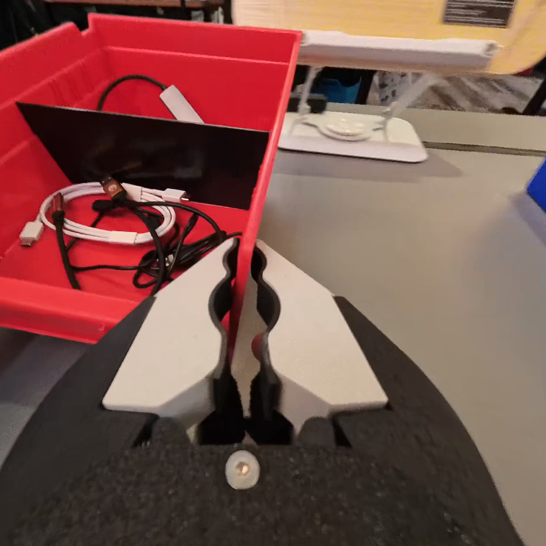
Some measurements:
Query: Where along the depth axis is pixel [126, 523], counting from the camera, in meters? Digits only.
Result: 0.042
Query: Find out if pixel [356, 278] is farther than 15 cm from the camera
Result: yes
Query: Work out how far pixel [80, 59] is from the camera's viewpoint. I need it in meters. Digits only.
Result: 0.256
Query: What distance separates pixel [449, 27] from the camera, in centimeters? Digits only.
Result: 32.2
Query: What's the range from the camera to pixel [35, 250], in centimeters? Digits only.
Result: 21.3
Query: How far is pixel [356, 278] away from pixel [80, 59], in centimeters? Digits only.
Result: 32.9
